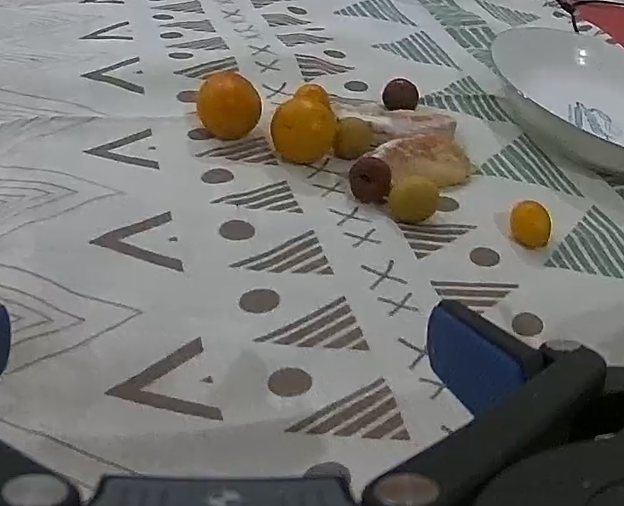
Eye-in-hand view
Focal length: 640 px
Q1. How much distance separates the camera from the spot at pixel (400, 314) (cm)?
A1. Somewhere near 29.4 cm.

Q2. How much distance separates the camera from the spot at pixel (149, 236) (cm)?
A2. Somewhere near 30.5 cm.

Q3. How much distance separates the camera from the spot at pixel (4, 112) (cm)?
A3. Somewhere near 36.5 cm.

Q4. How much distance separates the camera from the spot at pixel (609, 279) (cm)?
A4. Somewhere near 33.4 cm.

